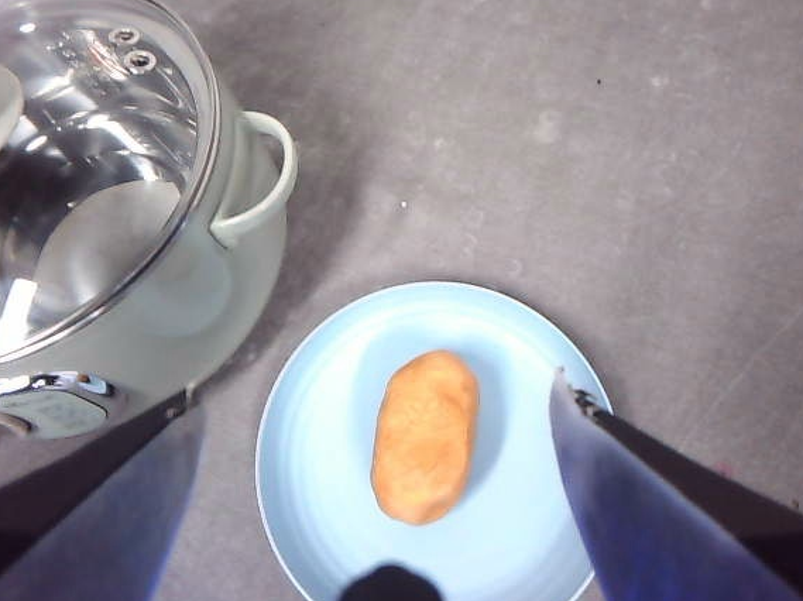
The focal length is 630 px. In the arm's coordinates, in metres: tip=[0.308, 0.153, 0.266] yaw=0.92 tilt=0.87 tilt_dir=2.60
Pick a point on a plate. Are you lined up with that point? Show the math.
Plate: pixel (505, 555)
Where the gripper would land if it went straight down: (431, 537)
Error right in the picture ≈ 0.020 m
Error up in the picture ≈ -0.034 m
Picture right, in the arm's axes = (cos(yaw), sin(yaw)) = (cos(0.92), sin(0.92)) = (0.606, 0.796)
Picture up, in the arm's axes = (-sin(yaw), cos(yaw)) = (-0.796, 0.606)
Move = error right · picture right + error up · picture up = 0.020 · (0.606, 0.796) + (-0.034) · (-0.796, 0.606) = (0.039, -0.005) m
Goal = tip + move = (0.308, 0.153) + (0.039, -0.005) = (0.347, 0.148) m
Length of the move = √(0.039² + (-0.005)²) = 0.039 m
Lined up (within 0.02 m)? 0.039 ≥ 0.02, so no
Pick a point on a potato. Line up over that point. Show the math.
Potato: pixel (431, 404)
Where the gripper would land if it went straight down: (431, 537)
Error right in the picture ≈ 0.003 m
Error up in the picture ≈ 0.057 m
Picture right, in the arm's axes = (cos(yaw), sin(yaw)) = (cos(0.92), sin(0.92)) = (0.606, 0.796)
Picture up, in the arm's axes = (-sin(yaw), cos(yaw)) = (-0.796, 0.606)
Move = error right · picture right + error up · picture up = 0.003 · (0.606, 0.796) + 0.057 · (-0.796, 0.606) = (-0.044, 0.037) m
Goal = tip + move = (0.308, 0.153) + (-0.044, 0.037) = (0.264, 0.190) m
Length of the move = √((-0.044)² + 0.037²) = 0.057 m
Already lined up (within 0.02 m)? 0.057 ≥ 0.02, so no
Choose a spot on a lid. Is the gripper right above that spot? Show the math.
Lid: pixel (69, 103)
Where the gripper would land if it went straight down: (431, 537)
Error right in the picture ≈ -0.223 m
Error up in the picture ≈ 0.252 m
Picture right, in the arm's axes = (cos(yaw), sin(yaw)) = (cos(0.92), sin(0.92)) = (0.606, 0.796)
Picture up, in the arm's axes = (-sin(yaw), cos(yaw)) = (-0.796, 0.606)
Move = error right · picture right + error up · picture up = -0.223 · (0.606, 0.796) + 0.252 · (-0.796, 0.606) = (-0.336, -0.025) m
Goal = tip + move = (0.308, 0.153) + (-0.336, -0.025) = (-0.028, 0.128) m
Length of the move = √((-0.336)² + (-0.025)²) = 0.337 m
Lined up (within 0.02 m)? 0.337 ≥ 0.02, so no
